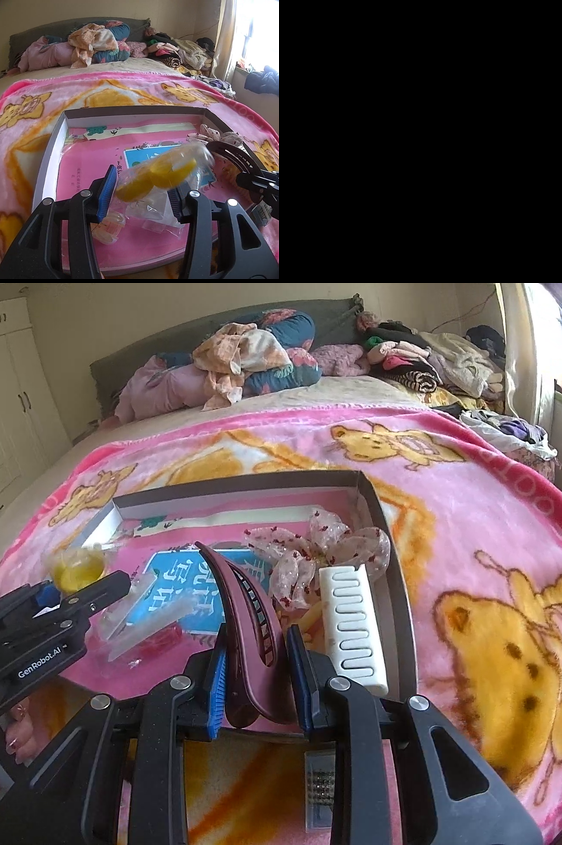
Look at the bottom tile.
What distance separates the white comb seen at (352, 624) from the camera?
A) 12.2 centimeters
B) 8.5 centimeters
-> A
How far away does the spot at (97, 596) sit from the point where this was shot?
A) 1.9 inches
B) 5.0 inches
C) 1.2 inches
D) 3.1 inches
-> B
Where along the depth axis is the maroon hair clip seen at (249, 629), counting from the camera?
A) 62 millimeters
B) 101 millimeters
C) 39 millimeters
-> B
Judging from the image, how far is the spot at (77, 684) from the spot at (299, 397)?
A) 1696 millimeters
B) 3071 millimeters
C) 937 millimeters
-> C
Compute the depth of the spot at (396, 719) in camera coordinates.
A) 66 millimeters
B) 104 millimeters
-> A
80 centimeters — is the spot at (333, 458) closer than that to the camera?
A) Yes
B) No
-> A
